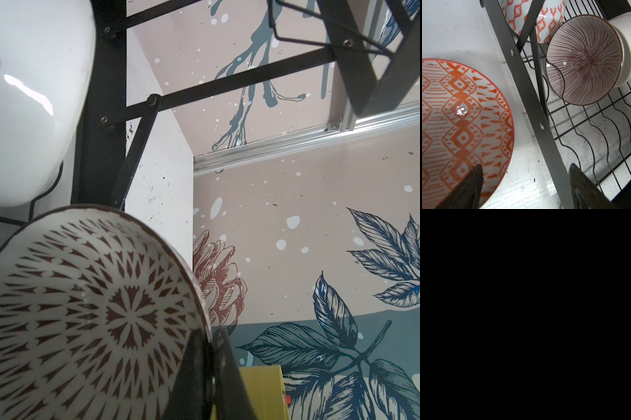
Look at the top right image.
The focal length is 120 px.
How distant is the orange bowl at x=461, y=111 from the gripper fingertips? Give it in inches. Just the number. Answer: 3.6
